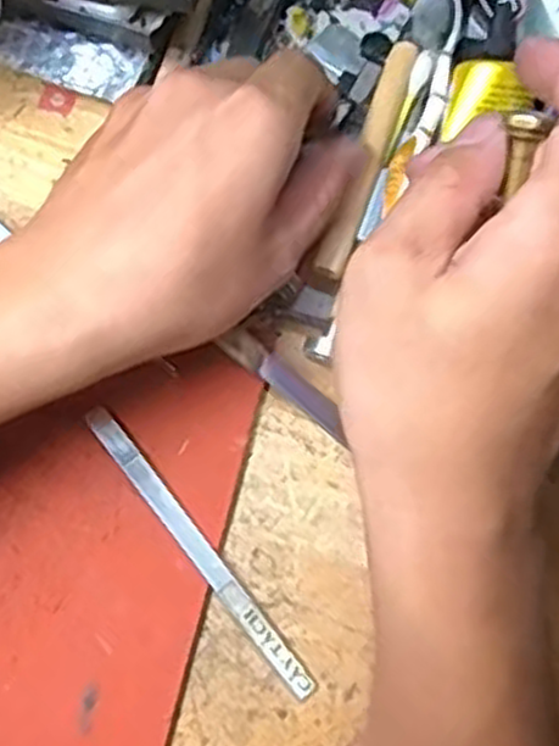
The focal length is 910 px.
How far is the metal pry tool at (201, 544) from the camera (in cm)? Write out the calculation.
Edges: (91, 411), (309, 697)
Real size parallel to the image plane ≈ 13.5 cm
Size in the image = √((309 − 91)² + (697 − 411)²) = 360 px
Distance = focal length × real size / size in the image = 910 × 13.5 / 360 = 34.1 cm
